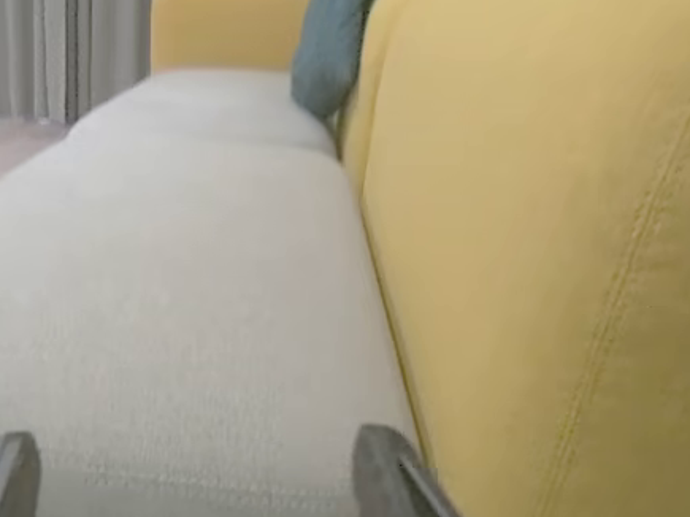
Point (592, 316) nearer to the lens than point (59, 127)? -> yes
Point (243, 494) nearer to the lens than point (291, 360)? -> yes
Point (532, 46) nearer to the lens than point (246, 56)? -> yes
